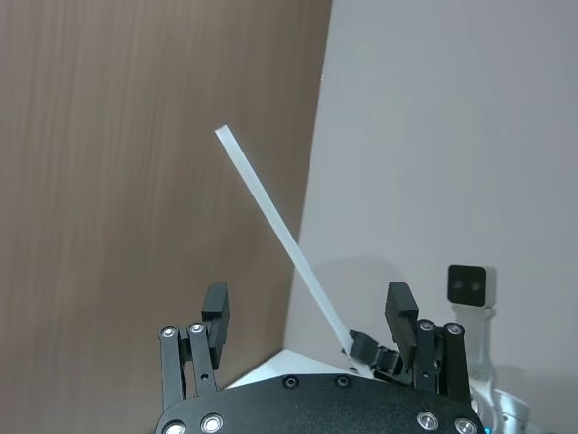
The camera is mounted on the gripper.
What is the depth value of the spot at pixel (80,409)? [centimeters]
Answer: About 43.5 cm from the camera.
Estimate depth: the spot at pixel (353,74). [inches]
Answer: Its depth is about 31.5 in.
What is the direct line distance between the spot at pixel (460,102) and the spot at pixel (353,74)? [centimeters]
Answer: I'd say 22.3 cm.
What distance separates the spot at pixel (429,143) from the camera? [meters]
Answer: Looks like 0.735 m.
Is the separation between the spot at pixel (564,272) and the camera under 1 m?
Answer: yes
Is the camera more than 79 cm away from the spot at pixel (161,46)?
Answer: no
